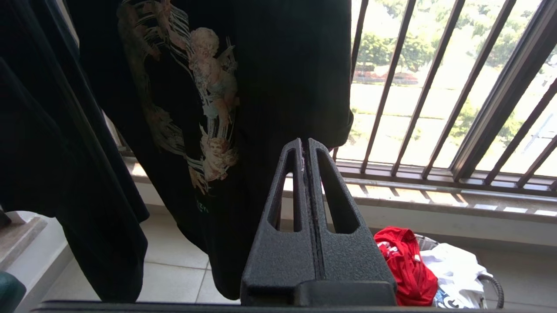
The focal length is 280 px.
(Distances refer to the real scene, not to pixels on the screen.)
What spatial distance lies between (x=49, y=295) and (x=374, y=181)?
1359 mm

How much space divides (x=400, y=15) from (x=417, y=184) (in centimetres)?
65.9

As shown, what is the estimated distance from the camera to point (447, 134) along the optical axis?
100.1 cm

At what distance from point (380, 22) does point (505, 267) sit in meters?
1.15

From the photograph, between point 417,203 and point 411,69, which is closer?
point 411,69

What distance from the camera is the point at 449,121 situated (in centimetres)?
97.1

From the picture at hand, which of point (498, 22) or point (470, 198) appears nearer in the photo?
point (498, 22)

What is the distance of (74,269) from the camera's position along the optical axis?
1164mm

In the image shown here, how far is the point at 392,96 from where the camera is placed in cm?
96.0

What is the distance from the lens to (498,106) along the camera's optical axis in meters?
0.93

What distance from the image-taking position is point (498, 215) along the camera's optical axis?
1090mm

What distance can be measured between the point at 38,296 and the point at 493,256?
6.102 feet

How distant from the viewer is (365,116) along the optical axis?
1.03 metres

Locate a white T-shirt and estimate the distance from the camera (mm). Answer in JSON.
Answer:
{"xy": [453, 270], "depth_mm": 813}

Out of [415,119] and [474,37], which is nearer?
[474,37]

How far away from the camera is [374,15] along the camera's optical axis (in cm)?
79.5

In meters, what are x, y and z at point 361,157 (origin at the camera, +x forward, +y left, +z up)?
(1.162, -0.347, 0.008)

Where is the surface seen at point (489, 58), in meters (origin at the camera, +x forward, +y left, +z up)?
(0.849, -0.644, 0.304)
